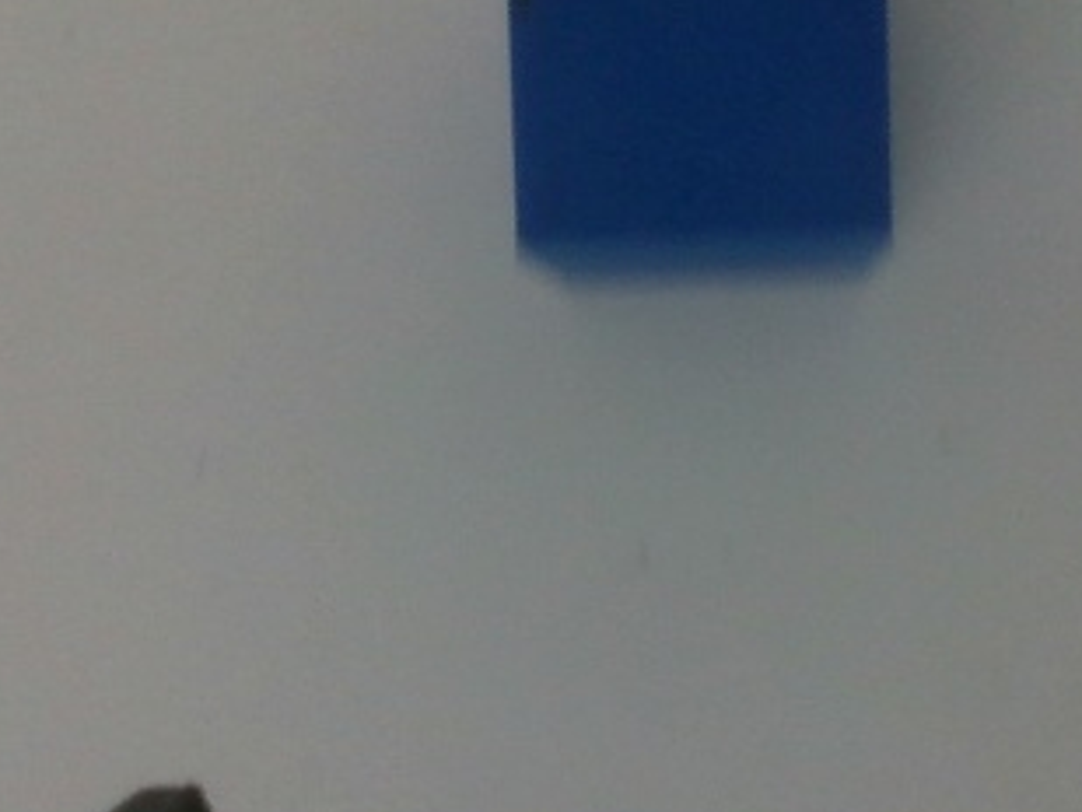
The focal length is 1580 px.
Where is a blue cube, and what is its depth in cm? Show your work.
Pixel: (702, 61)
Edges: (512, 69), (886, 60)
Apparent span = √((886 − 512)² + (69 − 60)²) = 374 px
Actual span ≈ 5.0 cm
Depth = focal length × actual span / apparent span = 1580 × 5.0 / 374 = 21.1 cm
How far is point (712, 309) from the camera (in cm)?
26.3
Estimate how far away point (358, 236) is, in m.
0.266
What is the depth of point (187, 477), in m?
0.268
